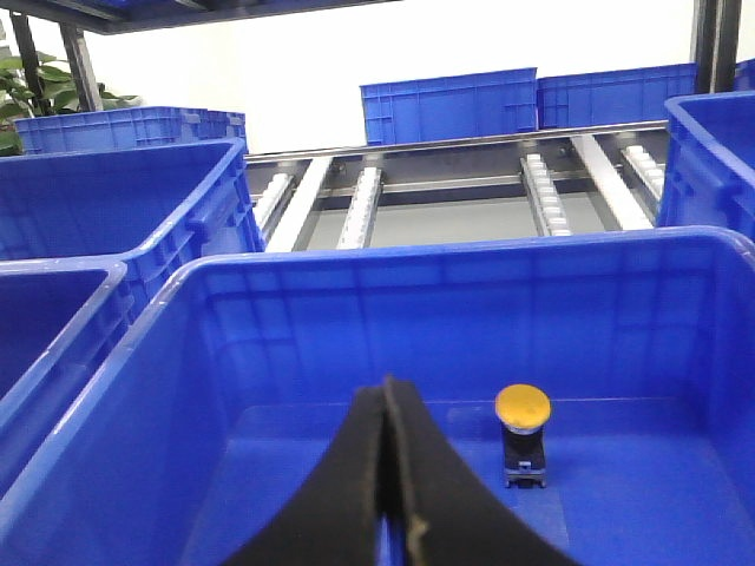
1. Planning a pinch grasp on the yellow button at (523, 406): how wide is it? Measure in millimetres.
I'd put it at 37 mm.
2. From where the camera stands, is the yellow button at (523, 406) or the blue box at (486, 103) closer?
Looks like the yellow button.
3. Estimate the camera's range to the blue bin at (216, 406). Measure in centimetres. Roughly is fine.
Roughly 49 cm.
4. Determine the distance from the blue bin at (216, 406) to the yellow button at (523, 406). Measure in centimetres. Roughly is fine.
roughly 26 cm
